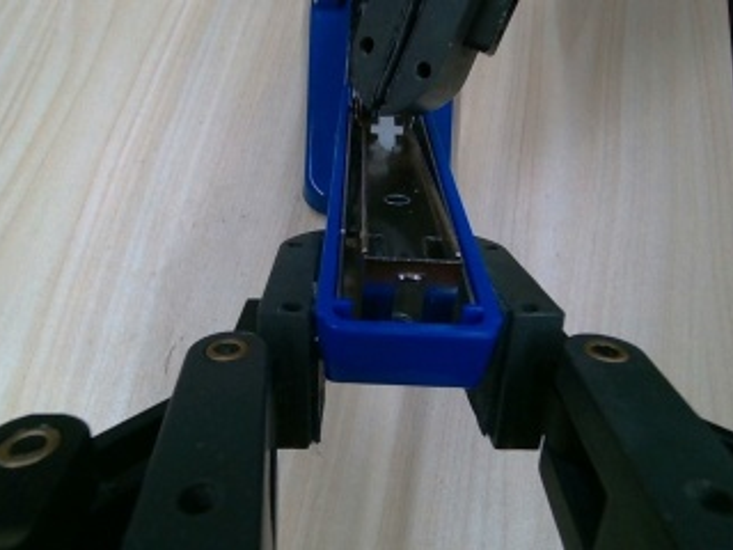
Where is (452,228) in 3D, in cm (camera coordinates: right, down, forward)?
(1.5, -0.8, 8.9)

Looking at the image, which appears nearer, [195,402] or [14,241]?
[195,402]

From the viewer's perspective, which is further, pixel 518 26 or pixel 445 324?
pixel 518 26

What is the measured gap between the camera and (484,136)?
184 millimetres

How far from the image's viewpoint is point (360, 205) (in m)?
0.092

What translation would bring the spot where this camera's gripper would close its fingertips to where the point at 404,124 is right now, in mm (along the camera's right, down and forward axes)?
(1, -35, -4)

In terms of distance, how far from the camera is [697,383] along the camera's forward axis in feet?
0.509

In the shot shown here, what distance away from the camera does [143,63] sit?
193mm

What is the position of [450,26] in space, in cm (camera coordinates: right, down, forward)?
(1.6, -4.8, 9.5)

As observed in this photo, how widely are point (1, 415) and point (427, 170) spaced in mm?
145

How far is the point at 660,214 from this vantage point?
176 mm

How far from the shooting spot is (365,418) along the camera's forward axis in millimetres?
149

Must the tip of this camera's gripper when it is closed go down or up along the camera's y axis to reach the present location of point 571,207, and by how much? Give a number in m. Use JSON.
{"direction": "up", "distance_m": 0.026}

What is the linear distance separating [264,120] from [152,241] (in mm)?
61

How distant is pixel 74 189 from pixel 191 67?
0.212 feet

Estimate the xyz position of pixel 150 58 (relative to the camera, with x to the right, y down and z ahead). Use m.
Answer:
(-0.086, -0.086, 0.194)

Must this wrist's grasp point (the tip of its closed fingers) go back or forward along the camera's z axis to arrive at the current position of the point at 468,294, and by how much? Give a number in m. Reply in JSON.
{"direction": "back", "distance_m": 0.031}

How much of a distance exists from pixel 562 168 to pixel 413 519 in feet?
0.421

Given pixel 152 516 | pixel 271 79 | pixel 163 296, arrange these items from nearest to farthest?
1. pixel 152 516
2. pixel 163 296
3. pixel 271 79

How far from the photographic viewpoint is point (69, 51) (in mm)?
194

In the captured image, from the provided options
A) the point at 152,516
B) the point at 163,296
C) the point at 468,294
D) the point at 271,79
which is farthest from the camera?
the point at 271,79

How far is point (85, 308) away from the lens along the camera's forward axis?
15.8 cm

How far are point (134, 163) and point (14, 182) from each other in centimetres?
4.2

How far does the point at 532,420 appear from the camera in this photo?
0.079 meters

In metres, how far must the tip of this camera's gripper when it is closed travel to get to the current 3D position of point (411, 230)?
0.026

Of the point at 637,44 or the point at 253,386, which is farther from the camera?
the point at 637,44

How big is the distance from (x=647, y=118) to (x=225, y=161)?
0.159 m
